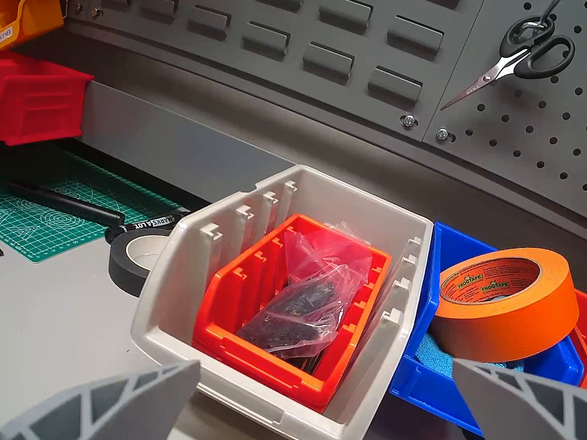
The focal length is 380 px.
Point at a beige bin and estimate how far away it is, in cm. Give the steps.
Location: (267, 397)
Endpoints: (165, 243), (403, 349)
Span in pixels = √((403 - 165)² + (349 - 243)²) = 261 px
Physical span ≈ 14.9 cm
Distance from the camera = focal length · physical span / span in pixels = 380 · 14.9 / 261 = 21.7 cm
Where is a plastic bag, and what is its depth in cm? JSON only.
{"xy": [305, 295], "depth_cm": 30.5}
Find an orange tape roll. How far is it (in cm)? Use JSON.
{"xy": [510, 306], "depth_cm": 23.7}
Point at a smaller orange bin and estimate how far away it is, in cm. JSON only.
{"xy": [246, 312], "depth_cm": 28.5}
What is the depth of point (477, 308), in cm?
25.1
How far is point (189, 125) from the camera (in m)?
0.406
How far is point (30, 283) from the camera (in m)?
0.326
